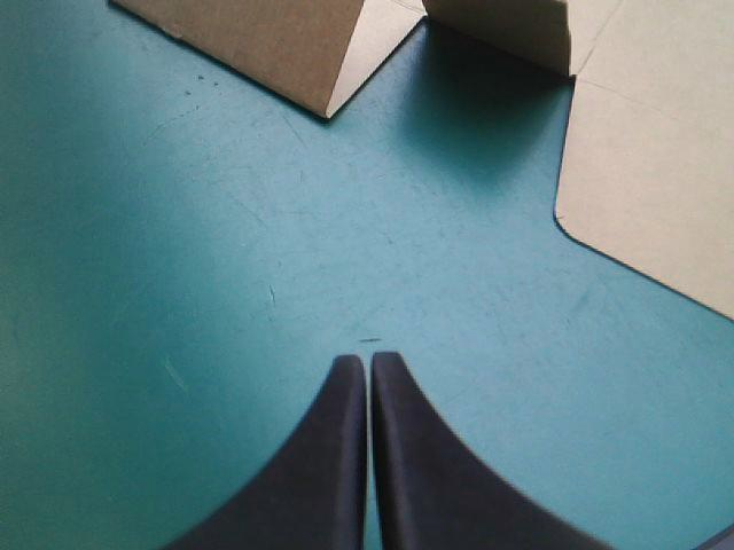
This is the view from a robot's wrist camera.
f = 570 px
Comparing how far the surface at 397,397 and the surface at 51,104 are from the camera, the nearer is the surface at 397,397.
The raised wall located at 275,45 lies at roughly 12.8 inches from the camera.
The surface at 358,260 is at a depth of 10.9 inches.
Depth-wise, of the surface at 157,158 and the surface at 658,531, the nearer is the surface at 658,531.
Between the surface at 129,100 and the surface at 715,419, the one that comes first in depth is the surface at 715,419.
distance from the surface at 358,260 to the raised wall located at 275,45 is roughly 5.5 inches
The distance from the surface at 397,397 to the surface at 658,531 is 7.4 inches.
